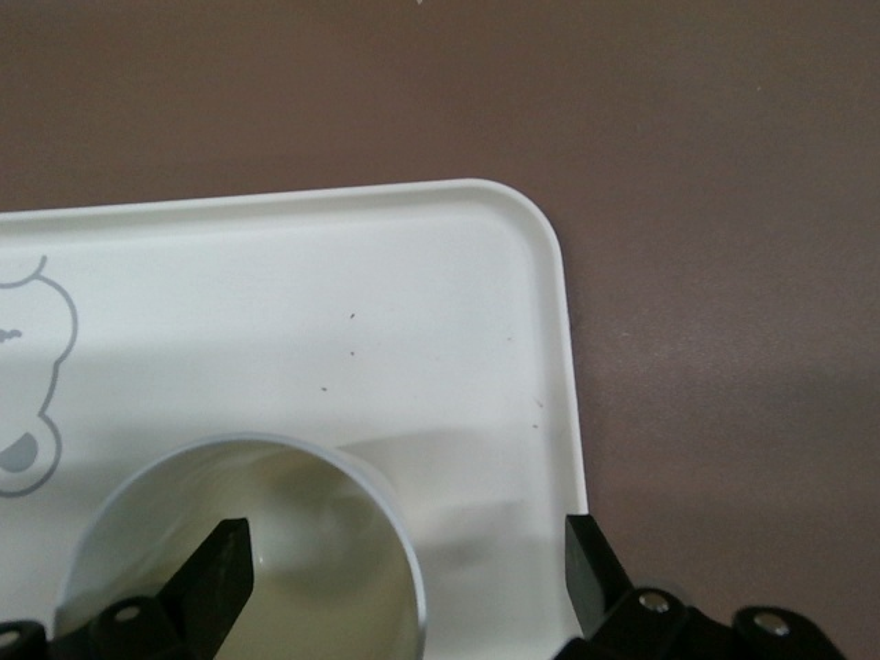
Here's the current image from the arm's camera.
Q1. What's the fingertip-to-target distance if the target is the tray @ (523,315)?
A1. About 0.086 m

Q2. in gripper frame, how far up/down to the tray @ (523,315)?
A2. Up 0.061 m

